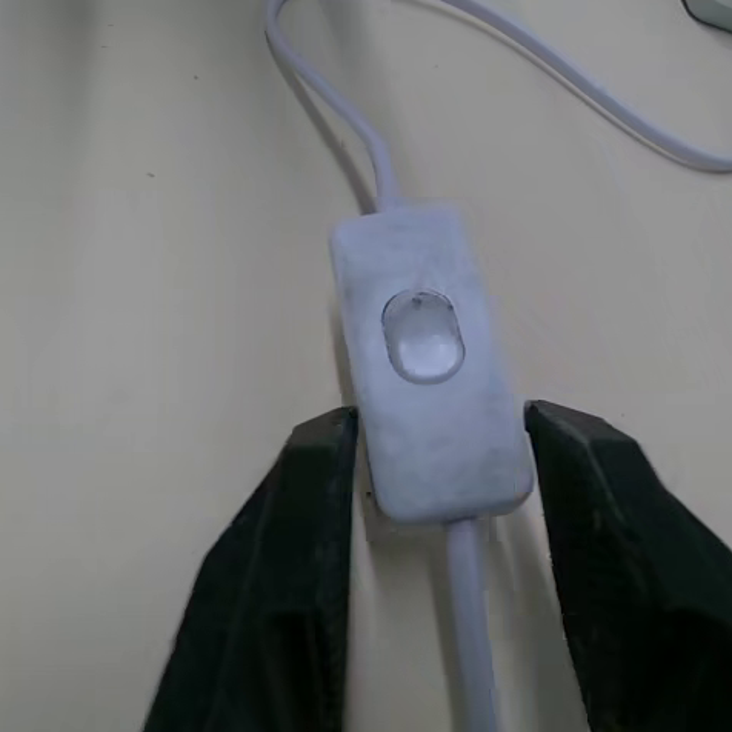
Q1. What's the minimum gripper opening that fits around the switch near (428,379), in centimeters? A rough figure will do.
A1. 1 centimeter

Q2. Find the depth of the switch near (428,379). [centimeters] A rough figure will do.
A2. 9 centimeters

